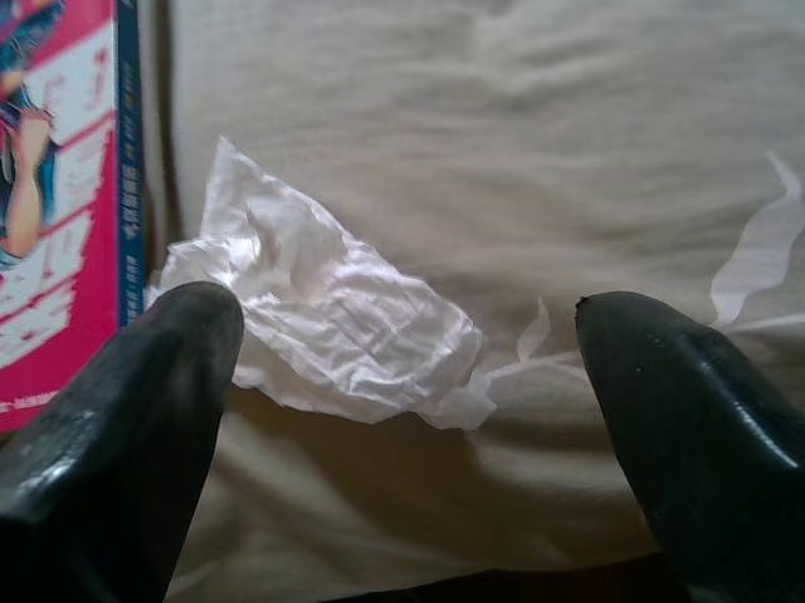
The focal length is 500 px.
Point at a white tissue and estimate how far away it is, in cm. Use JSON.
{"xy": [350, 338], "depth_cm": 14.0}
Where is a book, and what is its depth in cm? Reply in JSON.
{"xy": [71, 166], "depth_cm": 18.5}
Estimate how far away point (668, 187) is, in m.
0.189
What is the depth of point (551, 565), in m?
0.176
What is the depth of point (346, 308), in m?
0.141
